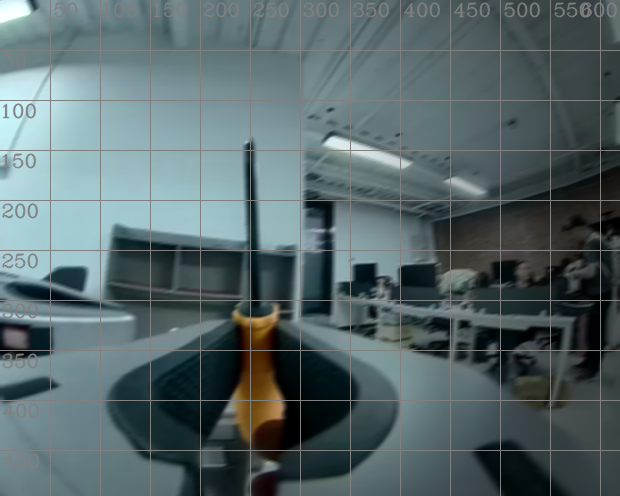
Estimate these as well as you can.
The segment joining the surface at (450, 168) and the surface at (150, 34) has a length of 174.6 inches.
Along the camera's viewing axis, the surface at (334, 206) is 175.3 inches out.
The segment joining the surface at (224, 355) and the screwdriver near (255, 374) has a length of 1.0 inches.
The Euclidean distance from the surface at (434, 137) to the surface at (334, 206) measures 92.0 inches.
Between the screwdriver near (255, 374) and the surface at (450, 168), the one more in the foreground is the screwdriver near (255, 374).
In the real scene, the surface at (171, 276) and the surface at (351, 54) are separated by 83.0 inches, point to point.
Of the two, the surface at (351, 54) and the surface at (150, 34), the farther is the surface at (351, 54).
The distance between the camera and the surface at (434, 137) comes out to 99.6 inches.
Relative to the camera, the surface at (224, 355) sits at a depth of 3.5 inches.
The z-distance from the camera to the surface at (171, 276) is 34.9 inches.
